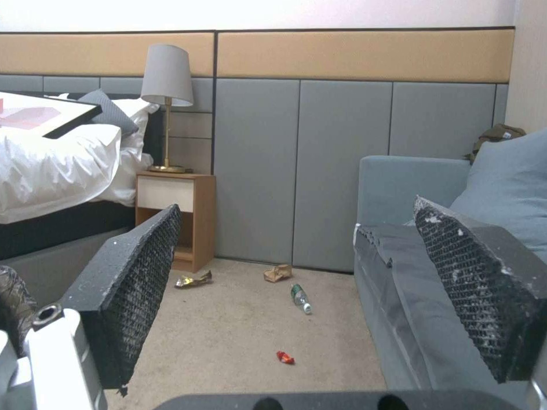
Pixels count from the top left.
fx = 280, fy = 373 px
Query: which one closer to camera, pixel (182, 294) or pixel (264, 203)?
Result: It looks like pixel (182, 294) is nearer.
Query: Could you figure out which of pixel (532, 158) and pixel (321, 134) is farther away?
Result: I think pixel (321, 134).
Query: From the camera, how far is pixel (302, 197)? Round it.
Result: About 1.6 meters from the camera.
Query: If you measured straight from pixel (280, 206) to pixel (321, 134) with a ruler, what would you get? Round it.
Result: Best guess: 0.4 meters.
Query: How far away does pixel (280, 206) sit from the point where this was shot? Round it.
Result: Around 1.7 meters.
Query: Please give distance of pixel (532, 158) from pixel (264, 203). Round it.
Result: Best guess: 1.2 meters.
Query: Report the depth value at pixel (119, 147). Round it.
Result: It's roughly 1.3 meters from the lens.
